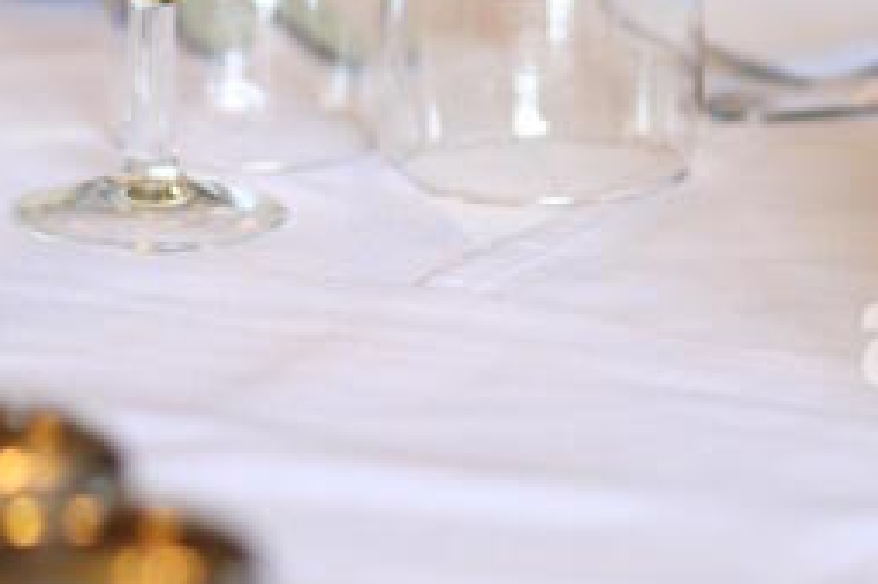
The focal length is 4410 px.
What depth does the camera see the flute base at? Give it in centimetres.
~94.9 centimetres
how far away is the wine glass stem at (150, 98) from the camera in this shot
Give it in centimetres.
~97.2 centimetres
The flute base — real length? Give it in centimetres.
~5.7 centimetres
